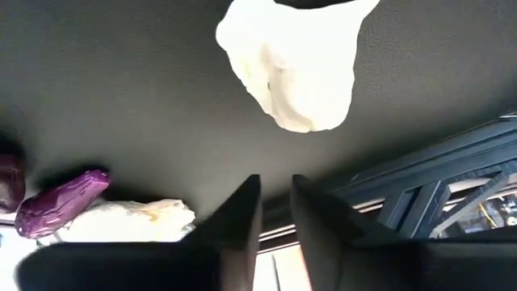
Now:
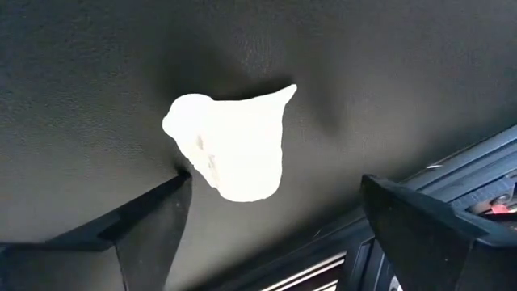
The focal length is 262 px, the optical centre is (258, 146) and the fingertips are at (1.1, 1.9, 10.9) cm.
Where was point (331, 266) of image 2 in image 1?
[367, 209]
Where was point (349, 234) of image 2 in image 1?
[391, 181]
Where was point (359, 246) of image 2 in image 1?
[401, 194]
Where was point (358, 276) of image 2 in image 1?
[395, 222]
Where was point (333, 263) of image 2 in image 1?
[369, 207]
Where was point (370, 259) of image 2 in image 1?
[412, 207]
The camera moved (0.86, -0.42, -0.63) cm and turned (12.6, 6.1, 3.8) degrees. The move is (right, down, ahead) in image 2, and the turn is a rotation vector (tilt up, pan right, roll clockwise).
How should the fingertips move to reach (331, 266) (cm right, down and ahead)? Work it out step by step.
Match in image 1: (367, 209)
Lens distortion: small
With the camera's turn undone = (367, 209) rotated by (-12.6, -6.1, -3.8) degrees = (348, 263)
Disparity in x = 348 - 331 = 17 px
Pixels from centre = 348 - 258 = 90 px
Depth = (focal length × move right - pixels from centre × move ahead) / disparity = (262 × 0.86 - 90 × (-0.63)) / 17 = (225.32 - (-56.7)) / 17 = 282.02 / 17 = 16.6 cm
Right of the camera = (x - centre x) × depth / focal length = (331 - 258) × 16.6 / 262 = 4.6 cm
Down from the camera = (y - centre y) × depth / focal length = (266 - 146) × 16.6 / 262 = 7.6 cm
From the fingertips = (right, down, depth) - fingertips = (4.6, 7.6, 16.6) - (1.1, 1.9, 10.9) = (3.5, 5.7, 5.7) cm
Between the fingers? no
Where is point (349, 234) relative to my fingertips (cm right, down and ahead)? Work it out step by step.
Match in image 1: (391, 181)
Lens distortion: small
With the camera's turn undone = (391, 181) rotated by (-12.6, -6.1, -3.8) degrees = (367, 231)
Disparity in x = 367 - 349 = 18 px
Pixels from centre = 367 - 258 = 109 px
Depth = (focal length × move right - pixels from centre × move ahead) / disparity = (262 × 0.86 - 109 × (-0.63)) / 18 = (225.32 - (-68.67)) / 18 = 293.99 / 18 = 16.3 cm
Right of the camera = (x - centre x) × depth / focal length = (349 - 258) × 16.3 / 262 = 5.7 cm
Down from the camera = (y - centre y) × depth / focal length = (234 - 146) × 16.3 / 262 = 5.5 cm
From the fingertips = (right, down, depth) - fingertips = (5.7, 5.5, 16.3) - (1.1, 1.9, 10.9) = (4.6, 3.6, 5.4) cm
Between the fingers? no
